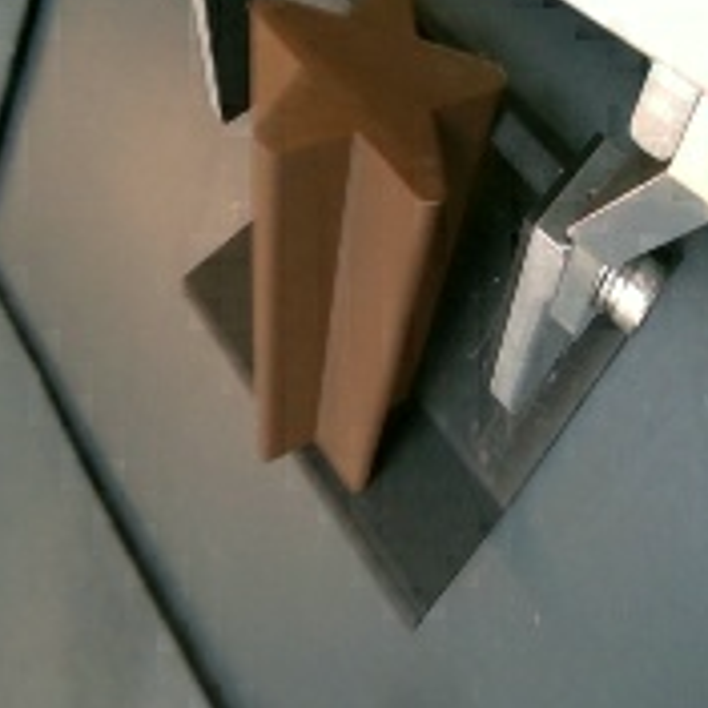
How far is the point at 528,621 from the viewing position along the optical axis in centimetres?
20.6

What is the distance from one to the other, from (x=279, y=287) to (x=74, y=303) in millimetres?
220

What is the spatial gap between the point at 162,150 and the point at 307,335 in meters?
0.153

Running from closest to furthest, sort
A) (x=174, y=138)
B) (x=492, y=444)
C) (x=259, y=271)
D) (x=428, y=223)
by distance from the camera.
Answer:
1. (x=428, y=223)
2. (x=259, y=271)
3. (x=492, y=444)
4. (x=174, y=138)

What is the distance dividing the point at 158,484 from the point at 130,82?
14.1cm

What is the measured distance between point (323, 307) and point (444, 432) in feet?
0.237

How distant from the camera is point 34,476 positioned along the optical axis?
31.1 cm

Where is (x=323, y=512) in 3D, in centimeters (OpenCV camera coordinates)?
(-1.2, 4.6, 24.6)

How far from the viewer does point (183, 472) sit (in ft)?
0.940

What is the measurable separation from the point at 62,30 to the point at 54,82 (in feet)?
0.067

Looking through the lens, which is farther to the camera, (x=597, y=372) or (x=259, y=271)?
(x=597, y=372)

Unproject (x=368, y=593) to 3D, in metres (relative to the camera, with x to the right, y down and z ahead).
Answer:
(0.005, 0.068, 0.239)

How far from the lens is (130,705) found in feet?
0.902

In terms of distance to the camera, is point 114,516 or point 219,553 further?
point 114,516

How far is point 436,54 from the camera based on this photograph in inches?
5.13

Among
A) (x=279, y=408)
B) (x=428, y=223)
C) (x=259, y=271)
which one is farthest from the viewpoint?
(x=279, y=408)

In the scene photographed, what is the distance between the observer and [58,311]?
0.326m

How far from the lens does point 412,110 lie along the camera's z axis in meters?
0.121

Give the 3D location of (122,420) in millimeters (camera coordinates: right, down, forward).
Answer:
(-114, 24, 306)

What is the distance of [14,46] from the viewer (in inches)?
12.41

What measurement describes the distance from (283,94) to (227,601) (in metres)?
0.204

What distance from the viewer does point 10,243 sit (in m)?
0.345
